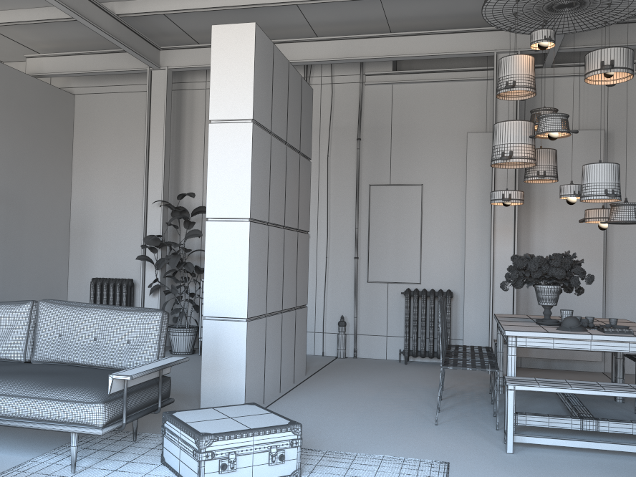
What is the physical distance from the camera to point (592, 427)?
4.67 metres

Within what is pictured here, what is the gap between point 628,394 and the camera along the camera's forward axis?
13.7 ft

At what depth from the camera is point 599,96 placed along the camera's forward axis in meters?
8.05

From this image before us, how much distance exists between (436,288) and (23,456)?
5.64 m

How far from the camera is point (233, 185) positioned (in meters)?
5.25

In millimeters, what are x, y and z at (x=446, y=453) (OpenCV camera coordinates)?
(872, 1455, 4294)

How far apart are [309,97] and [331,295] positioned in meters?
2.87

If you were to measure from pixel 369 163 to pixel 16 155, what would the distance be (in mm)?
4743

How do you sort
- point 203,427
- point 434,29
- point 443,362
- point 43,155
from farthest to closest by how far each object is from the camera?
point 43,155
point 434,29
point 443,362
point 203,427

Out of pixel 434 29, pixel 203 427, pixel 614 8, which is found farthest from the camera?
pixel 434 29

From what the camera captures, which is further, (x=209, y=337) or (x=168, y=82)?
(x=168, y=82)

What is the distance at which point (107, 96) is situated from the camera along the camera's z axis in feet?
31.6

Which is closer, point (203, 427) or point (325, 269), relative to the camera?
point (203, 427)

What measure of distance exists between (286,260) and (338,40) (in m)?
3.42

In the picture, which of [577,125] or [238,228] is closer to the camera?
[238,228]

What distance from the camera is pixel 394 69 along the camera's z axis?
884 cm

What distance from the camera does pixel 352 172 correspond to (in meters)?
8.72

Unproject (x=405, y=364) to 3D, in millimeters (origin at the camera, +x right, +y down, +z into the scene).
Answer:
(1109, 1611, 8079)

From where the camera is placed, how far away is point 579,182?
7893 millimetres

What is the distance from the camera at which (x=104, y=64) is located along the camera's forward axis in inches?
352

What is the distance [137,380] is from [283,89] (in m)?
3.25

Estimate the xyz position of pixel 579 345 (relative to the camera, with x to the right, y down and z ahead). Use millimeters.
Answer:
(1944, 796, 4717)

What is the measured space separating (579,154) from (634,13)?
7.32 feet
